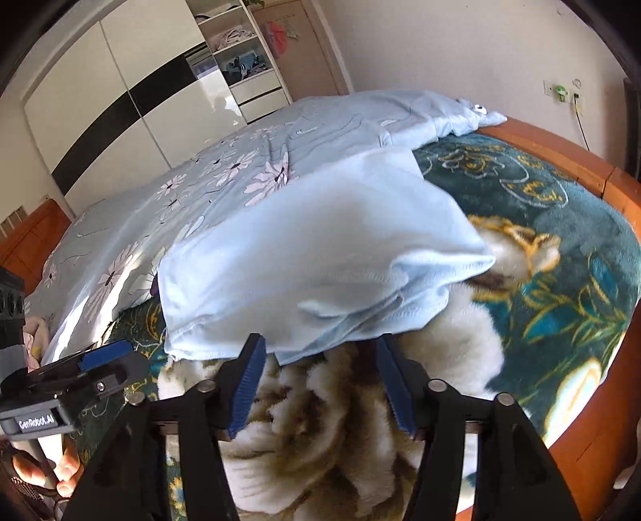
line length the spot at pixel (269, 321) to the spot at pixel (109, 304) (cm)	36
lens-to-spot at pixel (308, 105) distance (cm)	86
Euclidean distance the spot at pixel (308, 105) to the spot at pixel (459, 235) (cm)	102
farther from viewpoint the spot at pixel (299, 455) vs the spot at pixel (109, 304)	spot at pixel (109, 304)
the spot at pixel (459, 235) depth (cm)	14
